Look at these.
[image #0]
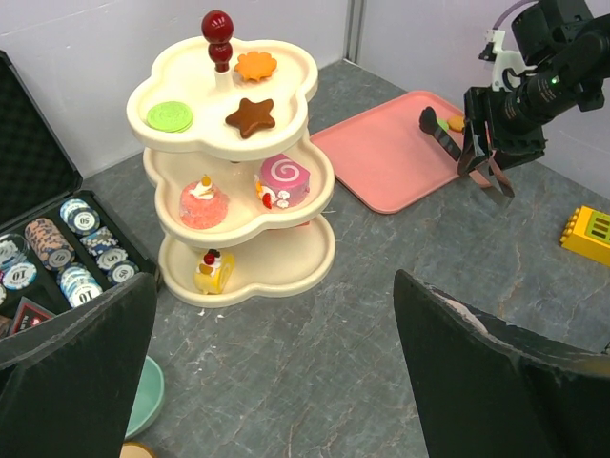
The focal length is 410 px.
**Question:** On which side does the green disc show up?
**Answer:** left

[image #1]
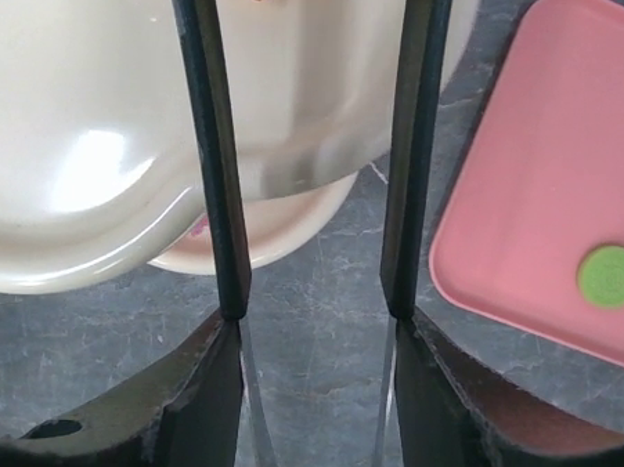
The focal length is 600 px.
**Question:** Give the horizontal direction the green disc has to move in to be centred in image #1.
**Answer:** left

